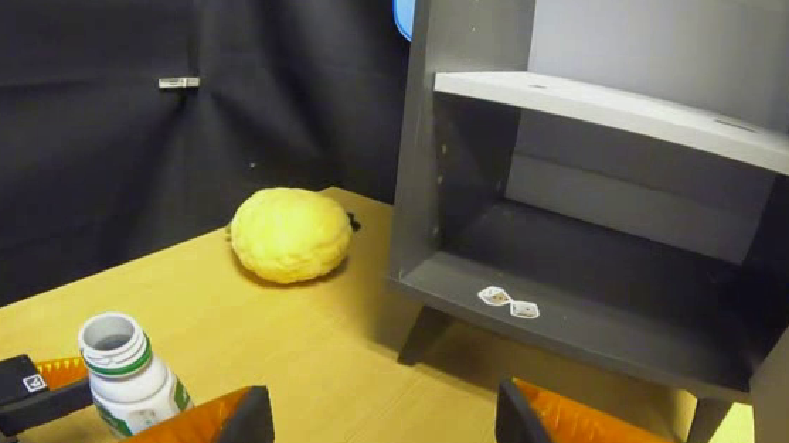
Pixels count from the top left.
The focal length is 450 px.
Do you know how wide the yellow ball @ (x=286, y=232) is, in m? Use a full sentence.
The width of the yellow ball @ (x=286, y=232) is 0.165 m.
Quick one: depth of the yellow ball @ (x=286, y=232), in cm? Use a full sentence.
From the viewpoint of this photo, the yellow ball @ (x=286, y=232) is 54.5 cm away.
